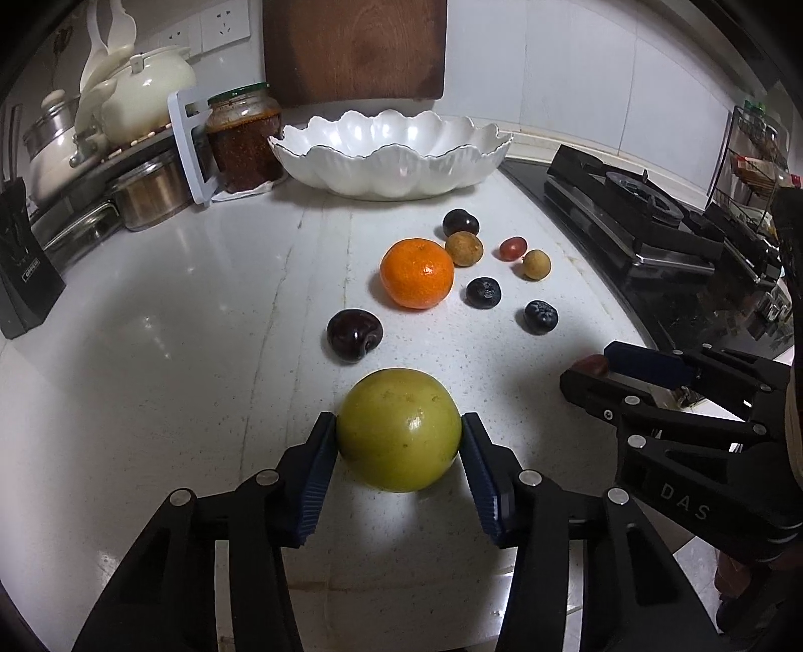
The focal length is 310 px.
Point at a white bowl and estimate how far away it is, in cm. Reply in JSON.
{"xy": [389, 155], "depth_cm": 21.4}
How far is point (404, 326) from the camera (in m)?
0.18
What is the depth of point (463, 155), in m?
0.23
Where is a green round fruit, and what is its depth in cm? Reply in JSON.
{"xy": [397, 420], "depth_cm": 9.5}
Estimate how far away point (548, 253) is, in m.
0.24
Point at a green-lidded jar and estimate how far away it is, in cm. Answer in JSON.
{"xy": [246, 116], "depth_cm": 26.1}
